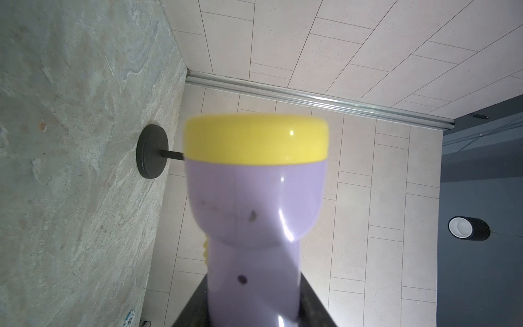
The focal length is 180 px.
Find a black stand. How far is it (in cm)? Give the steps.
Location: (153, 156)
Endpoints: (141, 133), (164, 168)
Size in pixels = sqrt((164 - 141)**2 + (168 - 133)**2) = 42 px
Real size ~ 9.6 cm
Distance = focal length * real size / size in pixels = 180 * 9.6 / 42 = 41.1 cm
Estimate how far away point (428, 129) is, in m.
0.68
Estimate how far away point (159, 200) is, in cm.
48.3
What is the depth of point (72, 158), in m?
0.23
